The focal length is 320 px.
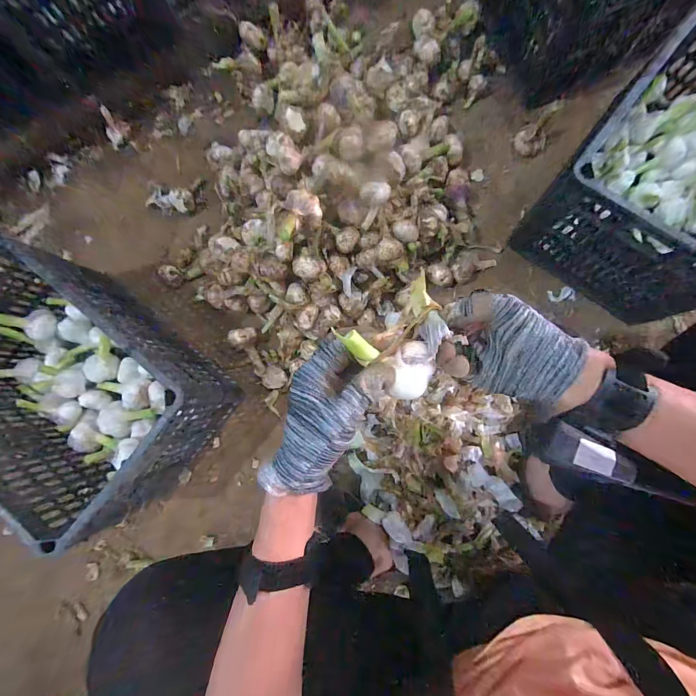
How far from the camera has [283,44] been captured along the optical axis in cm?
66.5

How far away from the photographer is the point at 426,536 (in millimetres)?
552

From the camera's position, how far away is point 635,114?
587 mm

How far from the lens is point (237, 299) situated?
25.91 inches

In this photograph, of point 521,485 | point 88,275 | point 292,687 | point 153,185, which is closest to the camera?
point 292,687

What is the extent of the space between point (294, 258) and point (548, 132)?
1.894 ft

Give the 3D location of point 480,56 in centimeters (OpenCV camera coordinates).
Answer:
(27.3, -60.1, 65.2)

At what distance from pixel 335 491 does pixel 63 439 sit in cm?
54.9

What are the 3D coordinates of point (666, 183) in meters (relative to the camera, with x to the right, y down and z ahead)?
(0.598, -0.308, 0.593)

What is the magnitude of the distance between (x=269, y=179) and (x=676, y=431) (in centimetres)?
66.6

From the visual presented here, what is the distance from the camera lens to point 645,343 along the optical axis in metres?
0.555

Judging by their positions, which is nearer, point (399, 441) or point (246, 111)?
point (399, 441)

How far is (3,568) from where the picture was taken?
81.1 centimetres

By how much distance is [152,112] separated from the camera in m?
0.741

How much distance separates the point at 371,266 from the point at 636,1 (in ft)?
1.969

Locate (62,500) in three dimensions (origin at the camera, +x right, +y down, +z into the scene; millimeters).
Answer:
(-494, 263, 547)

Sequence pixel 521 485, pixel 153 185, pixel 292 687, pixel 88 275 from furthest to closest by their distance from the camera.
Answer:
1. pixel 153 185
2. pixel 88 275
3. pixel 521 485
4. pixel 292 687

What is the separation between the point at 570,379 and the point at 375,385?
14.9 cm

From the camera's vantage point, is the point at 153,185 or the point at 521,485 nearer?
the point at 521,485

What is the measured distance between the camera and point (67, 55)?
0.620 meters

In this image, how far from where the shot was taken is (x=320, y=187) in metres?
0.565

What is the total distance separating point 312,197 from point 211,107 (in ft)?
1.574

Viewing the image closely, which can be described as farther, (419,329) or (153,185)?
(153,185)
